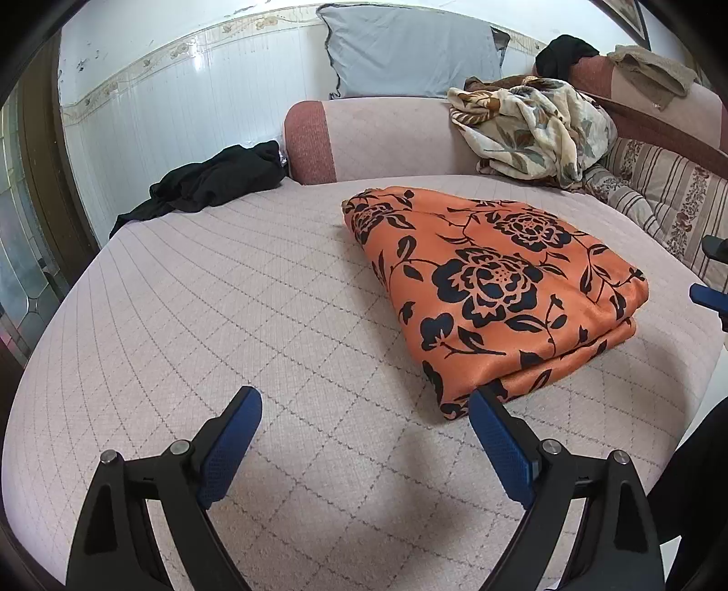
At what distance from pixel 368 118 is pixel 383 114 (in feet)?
0.13

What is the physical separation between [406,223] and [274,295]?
128mm

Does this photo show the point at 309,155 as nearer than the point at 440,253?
No

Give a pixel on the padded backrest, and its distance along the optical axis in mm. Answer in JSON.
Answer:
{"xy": [386, 141], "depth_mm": 539}

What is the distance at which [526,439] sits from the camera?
0.226 feet

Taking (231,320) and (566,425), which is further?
(231,320)

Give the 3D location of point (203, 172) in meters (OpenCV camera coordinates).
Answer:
(-0.320, -0.277, 0.444)

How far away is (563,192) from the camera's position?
1.545 feet

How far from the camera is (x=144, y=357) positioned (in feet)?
0.59

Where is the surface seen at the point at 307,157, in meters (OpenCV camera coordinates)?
(-0.122, -0.341, 0.548)

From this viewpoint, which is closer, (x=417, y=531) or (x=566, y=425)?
(x=417, y=531)

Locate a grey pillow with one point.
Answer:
(410, 49)

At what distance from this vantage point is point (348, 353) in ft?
0.61

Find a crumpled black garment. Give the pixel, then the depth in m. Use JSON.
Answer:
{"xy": [213, 182], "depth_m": 0.429}

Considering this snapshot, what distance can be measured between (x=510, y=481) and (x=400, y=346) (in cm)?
12.8

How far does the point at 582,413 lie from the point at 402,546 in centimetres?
13.2

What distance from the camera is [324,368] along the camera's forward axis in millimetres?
175

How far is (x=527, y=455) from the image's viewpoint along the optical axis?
0.204ft

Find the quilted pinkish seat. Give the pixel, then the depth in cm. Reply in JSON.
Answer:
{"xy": [227, 319], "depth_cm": 21.5}

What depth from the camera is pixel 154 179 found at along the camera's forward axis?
0.67 m

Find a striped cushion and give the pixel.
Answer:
[660,190]

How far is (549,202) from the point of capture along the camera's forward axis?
42.2 cm
